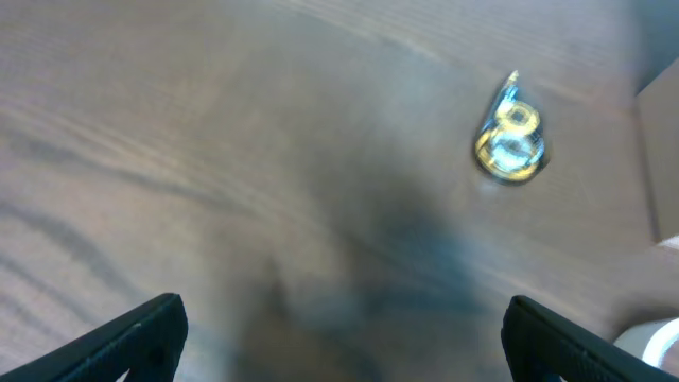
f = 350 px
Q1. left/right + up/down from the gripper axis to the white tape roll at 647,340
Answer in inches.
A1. Right 5.6 in; down 2.3 in

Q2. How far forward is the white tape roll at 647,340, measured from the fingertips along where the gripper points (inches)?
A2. Roughly 1.6 in

